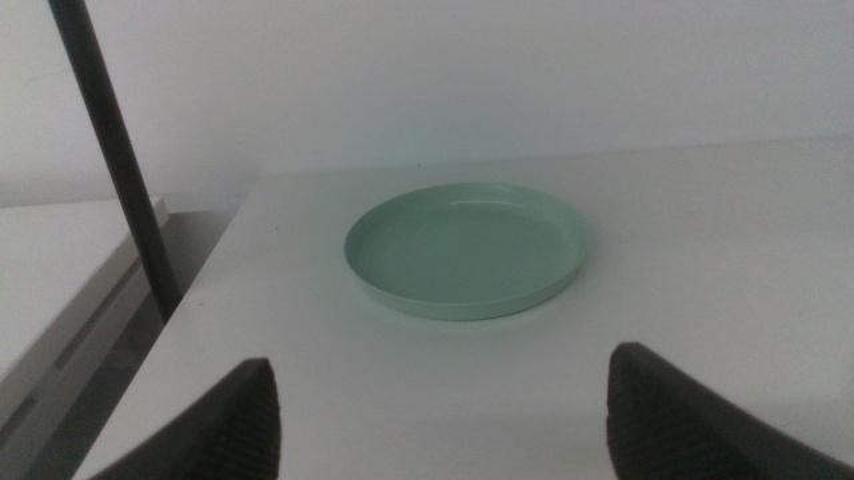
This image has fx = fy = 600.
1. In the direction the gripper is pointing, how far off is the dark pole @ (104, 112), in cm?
The dark pole @ (104, 112): 29.0cm.
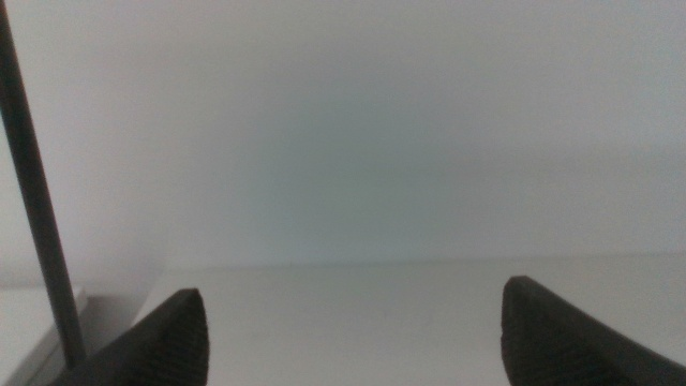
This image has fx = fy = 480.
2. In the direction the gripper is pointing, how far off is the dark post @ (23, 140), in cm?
The dark post @ (23, 140): 26.5cm.
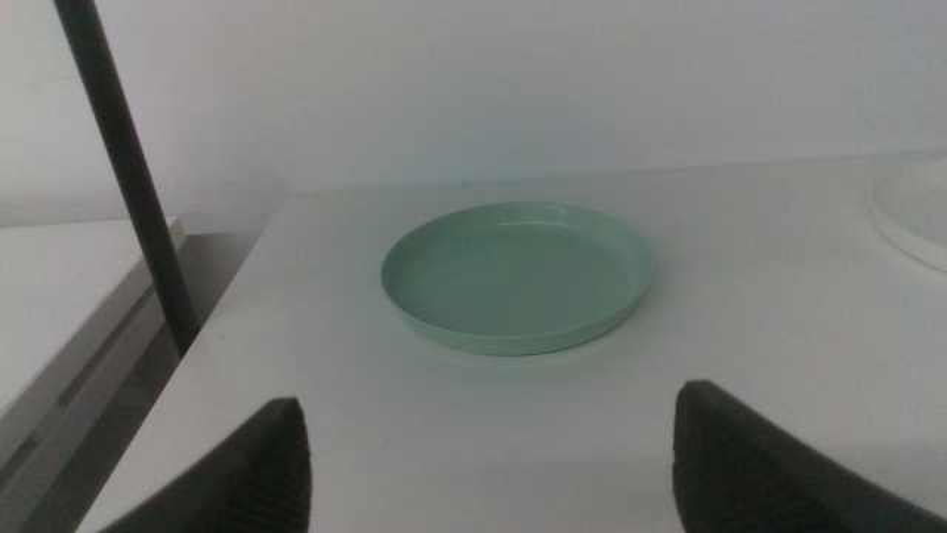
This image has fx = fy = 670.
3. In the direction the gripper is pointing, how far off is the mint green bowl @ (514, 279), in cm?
The mint green bowl @ (514, 279): 34.7cm.
